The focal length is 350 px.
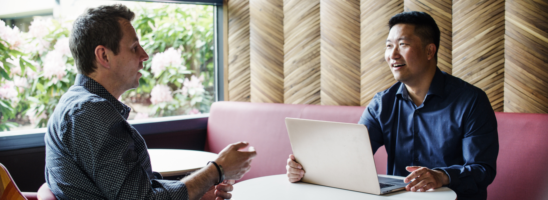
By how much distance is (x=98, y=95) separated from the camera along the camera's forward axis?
123 centimetres

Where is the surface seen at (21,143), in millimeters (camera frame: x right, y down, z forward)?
(-1736, 301, 2402)

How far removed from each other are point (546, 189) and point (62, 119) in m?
1.89

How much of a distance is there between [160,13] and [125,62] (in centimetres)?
204

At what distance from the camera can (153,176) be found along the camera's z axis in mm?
1298

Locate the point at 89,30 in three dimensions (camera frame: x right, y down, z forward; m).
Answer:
(-0.65, -0.24, 1.23)

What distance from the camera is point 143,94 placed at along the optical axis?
3113 mm

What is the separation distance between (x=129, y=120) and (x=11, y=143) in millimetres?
830

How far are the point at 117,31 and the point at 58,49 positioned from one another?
5.93 ft

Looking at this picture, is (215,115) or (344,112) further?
(215,115)

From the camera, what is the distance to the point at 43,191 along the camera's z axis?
125 centimetres

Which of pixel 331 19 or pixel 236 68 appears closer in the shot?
pixel 331 19

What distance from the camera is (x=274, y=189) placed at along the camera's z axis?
135cm

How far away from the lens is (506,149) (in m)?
1.65

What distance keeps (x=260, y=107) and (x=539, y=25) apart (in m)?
1.81

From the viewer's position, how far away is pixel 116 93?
1328mm

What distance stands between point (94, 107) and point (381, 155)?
1.58 m

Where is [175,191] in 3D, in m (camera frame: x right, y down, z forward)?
(-0.29, 0.27, 1.04)

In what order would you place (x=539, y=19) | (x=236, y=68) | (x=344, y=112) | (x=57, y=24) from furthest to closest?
(x=236, y=68)
(x=57, y=24)
(x=344, y=112)
(x=539, y=19)

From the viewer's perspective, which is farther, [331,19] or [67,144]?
[331,19]

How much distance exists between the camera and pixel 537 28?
1710 mm

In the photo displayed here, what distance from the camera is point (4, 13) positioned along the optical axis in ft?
8.05

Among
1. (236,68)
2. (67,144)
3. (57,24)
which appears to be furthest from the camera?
(236,68)
